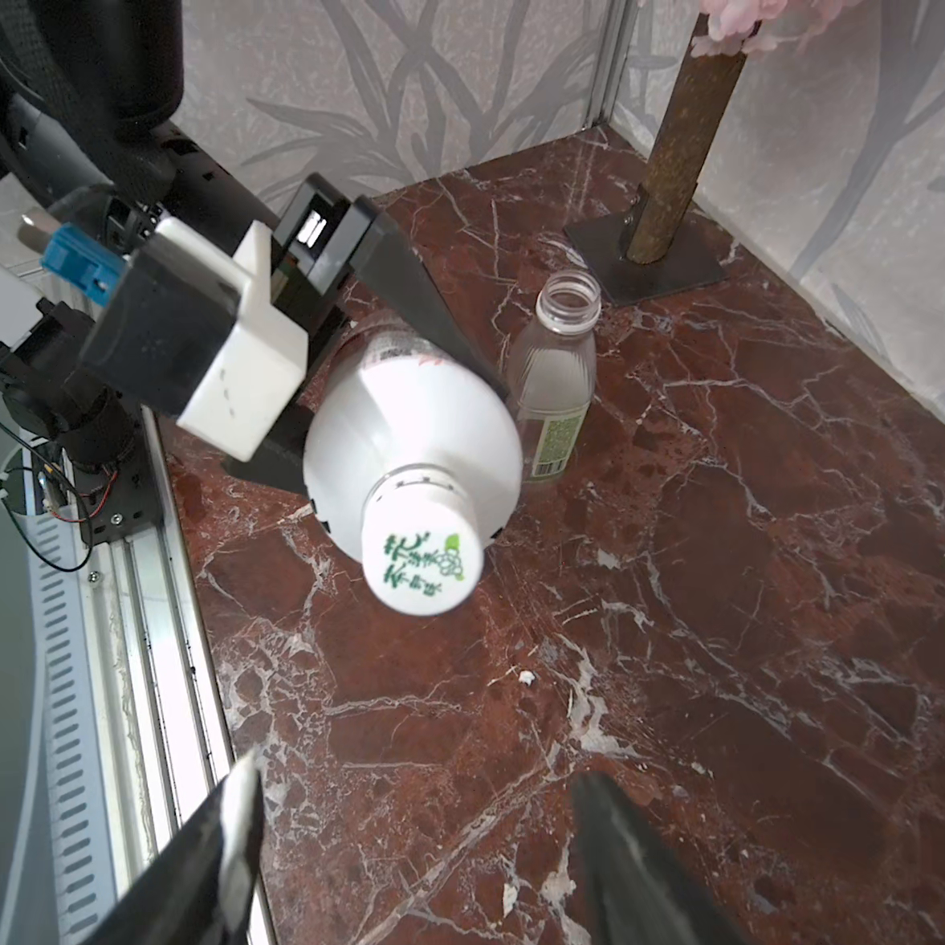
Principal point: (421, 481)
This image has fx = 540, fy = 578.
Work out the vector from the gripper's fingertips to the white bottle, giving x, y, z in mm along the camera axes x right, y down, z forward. -1, -67, 65
